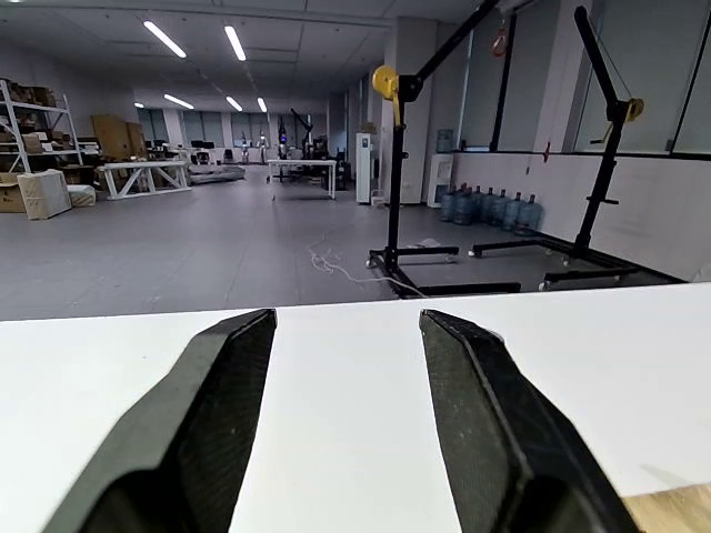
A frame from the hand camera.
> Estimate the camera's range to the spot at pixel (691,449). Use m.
About 0.292 metres
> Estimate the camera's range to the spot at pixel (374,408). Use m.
About 0.334 metres
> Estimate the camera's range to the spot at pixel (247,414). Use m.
About 0.077 metres
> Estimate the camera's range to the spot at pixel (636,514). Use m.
About 0.206 metres
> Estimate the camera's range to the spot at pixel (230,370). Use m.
About 0.070 metres
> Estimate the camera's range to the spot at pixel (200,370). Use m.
About 0.064 metres
